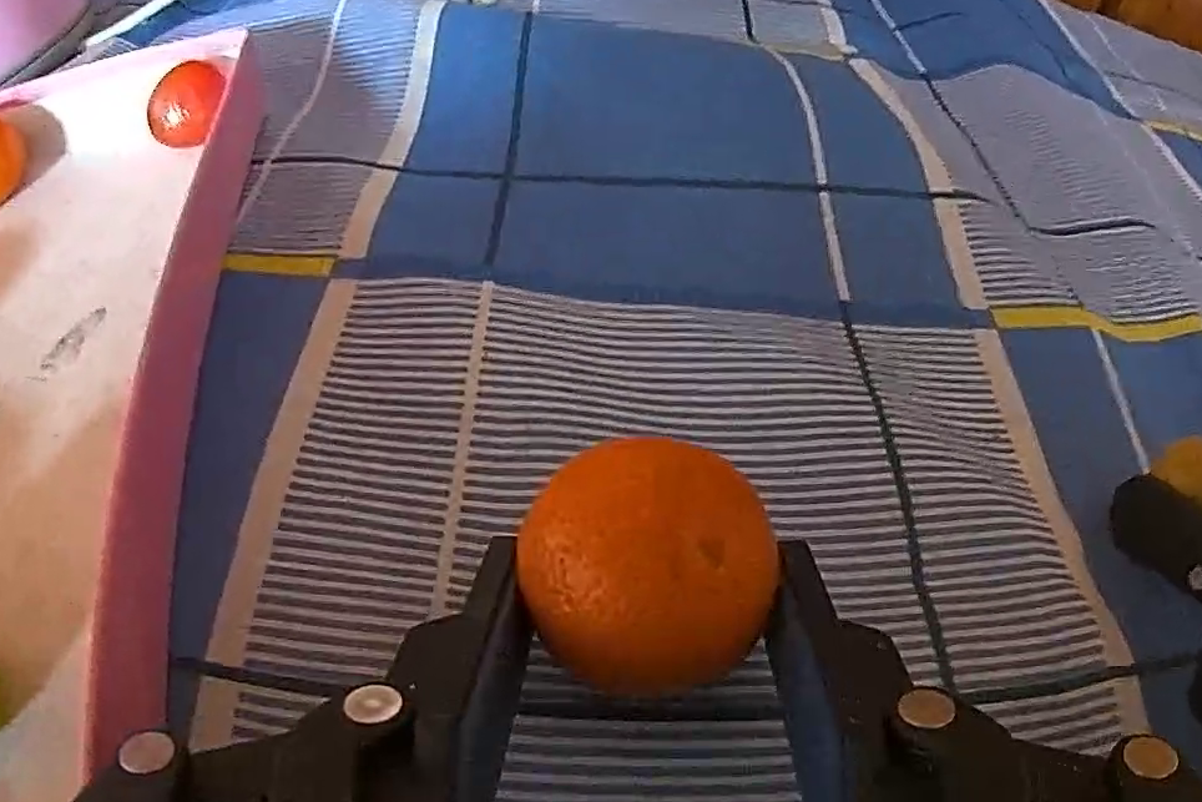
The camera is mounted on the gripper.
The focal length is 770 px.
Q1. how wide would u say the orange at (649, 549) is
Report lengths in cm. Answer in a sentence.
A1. A grasp on the orange at (649, 549) requires a jaw opening of about 3.5cm.

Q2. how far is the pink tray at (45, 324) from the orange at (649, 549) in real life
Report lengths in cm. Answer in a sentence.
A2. Between the orange at (649, 549) and the pink tray at (45, 324), the distance is 17.7cm.

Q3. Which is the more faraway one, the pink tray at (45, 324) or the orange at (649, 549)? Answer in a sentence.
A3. Comparing how far the pink tray at (45, 324) and the orange at (649, 549) are from the camera, the farther is the pink tray.

